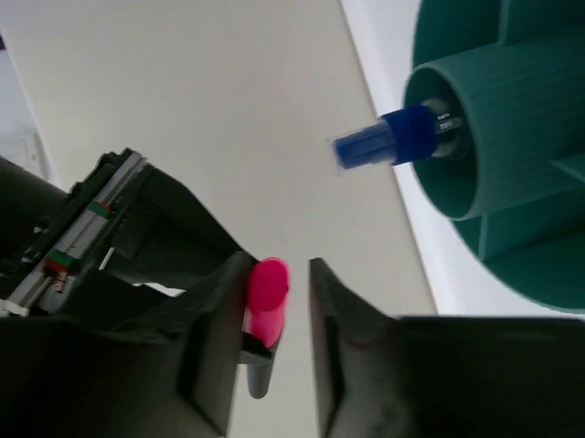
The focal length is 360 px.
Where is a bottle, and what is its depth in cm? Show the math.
Position in the image: (415, 132)
Edges: (333, 139), (463, 126)
Apparent size = √((463 - 333)² + (139 - 126)²) = 131 px
Physical size ≈ 5.1 cm
Depth = focal length × physical size / apparent size = 360 × 5.1 / 131 = 14.0 cm
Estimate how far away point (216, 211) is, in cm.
57.2
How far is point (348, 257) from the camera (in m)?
0.573
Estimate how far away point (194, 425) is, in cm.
7.5
